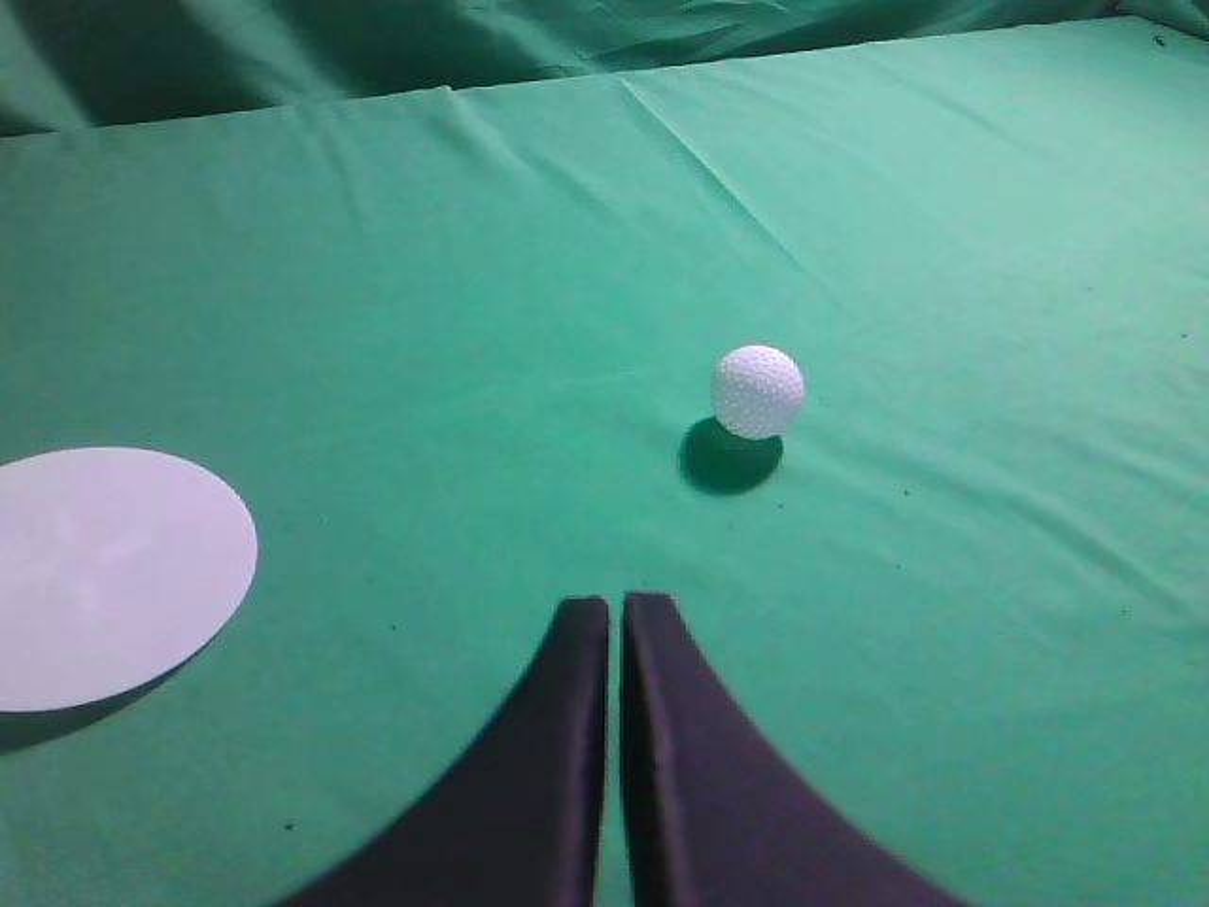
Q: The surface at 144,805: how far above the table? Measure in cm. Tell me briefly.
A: It's 0.0 centimetres up.
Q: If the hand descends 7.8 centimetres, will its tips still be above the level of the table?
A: yes
